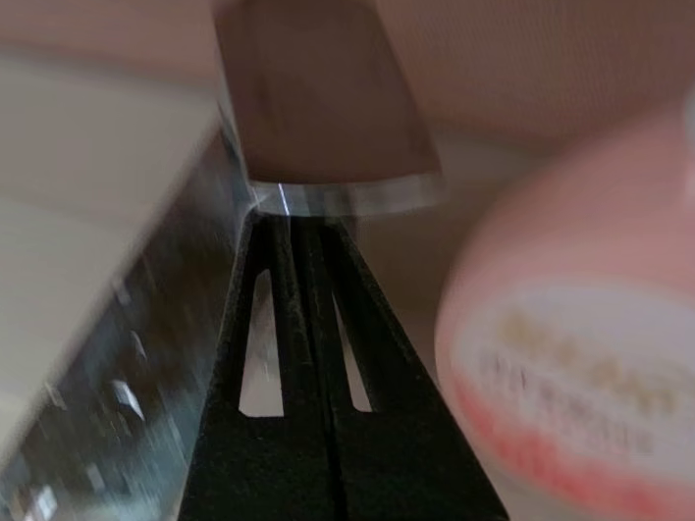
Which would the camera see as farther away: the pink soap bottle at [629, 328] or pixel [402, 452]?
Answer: pink soap bottle at [629, 328]
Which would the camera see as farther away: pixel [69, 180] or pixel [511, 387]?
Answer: pixel [69, 180]
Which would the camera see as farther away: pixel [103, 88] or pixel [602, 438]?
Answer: pixel [103, 88]
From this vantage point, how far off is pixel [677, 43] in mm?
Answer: 201
